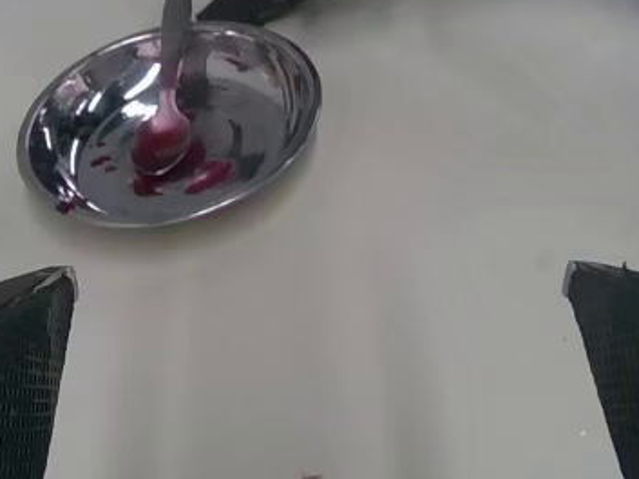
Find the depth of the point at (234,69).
Approximately 34.1 cm.
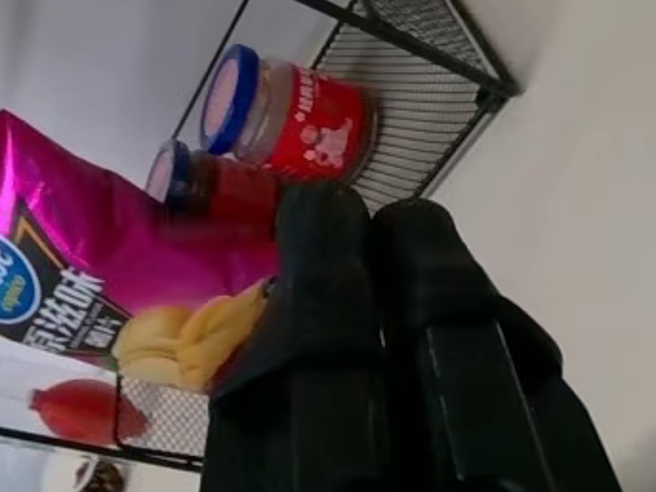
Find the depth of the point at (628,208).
Approximately 23.8 cm.
